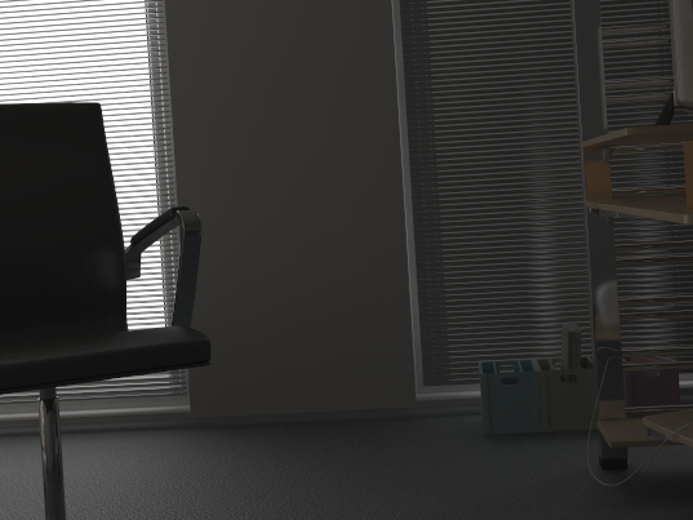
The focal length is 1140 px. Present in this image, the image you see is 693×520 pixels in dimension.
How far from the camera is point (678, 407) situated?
3.12 metres

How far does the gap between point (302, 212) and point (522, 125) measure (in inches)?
32.7

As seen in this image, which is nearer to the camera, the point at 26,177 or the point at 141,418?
the point at 26,177

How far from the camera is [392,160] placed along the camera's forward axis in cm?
398

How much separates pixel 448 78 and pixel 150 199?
3.90ft

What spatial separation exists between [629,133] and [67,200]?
1243mm

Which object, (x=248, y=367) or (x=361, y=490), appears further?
(x=248, y=367)

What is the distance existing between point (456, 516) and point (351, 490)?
15.4 inches

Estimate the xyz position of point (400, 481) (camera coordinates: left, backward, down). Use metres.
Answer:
(-0.15, -3.15, 0.60)

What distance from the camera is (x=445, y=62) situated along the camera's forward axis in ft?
13.2

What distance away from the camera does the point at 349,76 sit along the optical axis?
156 inches

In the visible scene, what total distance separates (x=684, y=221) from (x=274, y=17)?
2500mm

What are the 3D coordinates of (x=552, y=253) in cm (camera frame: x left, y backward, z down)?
(-73, -401, -2)

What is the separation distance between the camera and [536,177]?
4004 mm

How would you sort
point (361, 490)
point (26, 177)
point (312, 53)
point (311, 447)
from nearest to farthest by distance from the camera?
point (26, 177) < point (361, 490) < point (311, 447) < point (312, 53)

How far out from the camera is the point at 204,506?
3.04 metres

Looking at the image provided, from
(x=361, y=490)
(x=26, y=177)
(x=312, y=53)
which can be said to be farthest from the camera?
(x=312, y=53)

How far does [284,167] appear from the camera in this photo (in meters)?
4.01

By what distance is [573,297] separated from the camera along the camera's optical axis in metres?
4.02

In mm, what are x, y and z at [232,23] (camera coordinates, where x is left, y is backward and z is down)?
(400, -3997, -832)

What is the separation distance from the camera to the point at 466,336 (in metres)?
4.06

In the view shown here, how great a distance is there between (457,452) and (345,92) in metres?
1.32

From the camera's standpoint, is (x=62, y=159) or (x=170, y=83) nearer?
(x=62, y=159)
